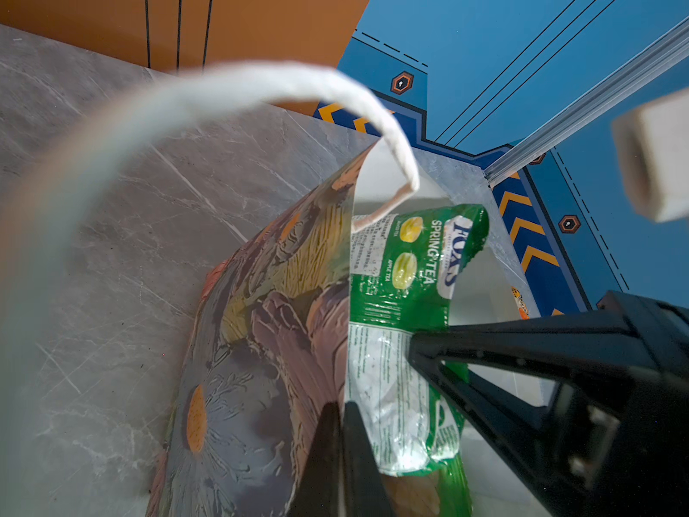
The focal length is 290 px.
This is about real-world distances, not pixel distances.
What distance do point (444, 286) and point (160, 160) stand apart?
0.399 metres

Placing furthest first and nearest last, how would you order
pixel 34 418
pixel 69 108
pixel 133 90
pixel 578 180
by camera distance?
pixel 578 180 → pixel 133 90 → pixel 69 108 → pixel 34 418

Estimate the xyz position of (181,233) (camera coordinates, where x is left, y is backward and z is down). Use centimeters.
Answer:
(20.4, -35.9, -2.9)

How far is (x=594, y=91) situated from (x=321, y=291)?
2.877ft

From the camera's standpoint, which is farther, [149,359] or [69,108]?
[69,108]

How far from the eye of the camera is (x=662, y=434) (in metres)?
0.084

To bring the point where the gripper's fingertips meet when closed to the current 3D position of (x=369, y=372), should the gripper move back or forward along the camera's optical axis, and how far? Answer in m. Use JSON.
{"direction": "forward", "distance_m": 0.044}

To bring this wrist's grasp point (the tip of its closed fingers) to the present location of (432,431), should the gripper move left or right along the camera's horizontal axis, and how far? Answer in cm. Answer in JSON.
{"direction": "right", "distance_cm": 4.4}

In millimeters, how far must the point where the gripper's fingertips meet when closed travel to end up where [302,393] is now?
18

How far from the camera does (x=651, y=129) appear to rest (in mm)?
75

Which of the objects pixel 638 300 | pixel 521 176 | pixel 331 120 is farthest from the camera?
pixel 521 176

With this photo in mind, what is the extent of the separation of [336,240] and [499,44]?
2.021 ft

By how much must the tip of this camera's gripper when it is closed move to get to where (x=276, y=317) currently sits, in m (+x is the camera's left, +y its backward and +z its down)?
(0.028, -0.032, -0.025)

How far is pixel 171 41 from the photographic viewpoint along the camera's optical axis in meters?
0.412

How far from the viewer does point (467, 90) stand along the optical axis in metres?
0.600

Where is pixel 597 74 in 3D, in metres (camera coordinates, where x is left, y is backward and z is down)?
(-0.547, -0.626, -0.373)

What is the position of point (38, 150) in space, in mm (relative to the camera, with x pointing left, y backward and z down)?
(340, -315, -112)

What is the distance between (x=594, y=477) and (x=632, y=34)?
31.73 inches

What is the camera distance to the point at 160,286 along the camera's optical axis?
32.7 centimetres

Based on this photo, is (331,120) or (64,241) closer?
(64,241)

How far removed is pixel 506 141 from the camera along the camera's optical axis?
0.777 meters

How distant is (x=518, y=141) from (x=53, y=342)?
3.213 ft

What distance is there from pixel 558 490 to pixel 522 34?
0.654 m

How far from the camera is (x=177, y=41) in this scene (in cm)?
41.4

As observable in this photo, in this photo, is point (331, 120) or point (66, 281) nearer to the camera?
point (66, 281)

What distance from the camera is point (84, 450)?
0.253 meters

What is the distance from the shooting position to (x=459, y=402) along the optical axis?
13.1 cm
